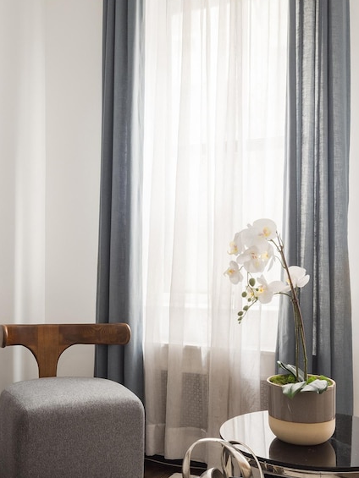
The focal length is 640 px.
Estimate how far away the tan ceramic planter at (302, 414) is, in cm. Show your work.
Edge pixels: (283, 375), (283, 442)
True size ≈ 17.1 cm
Apparent size = 442 - 375 = 67 px
Distance = focal length * true size / apparent size = 640 * 17.1 / 67 = 163.3 cm
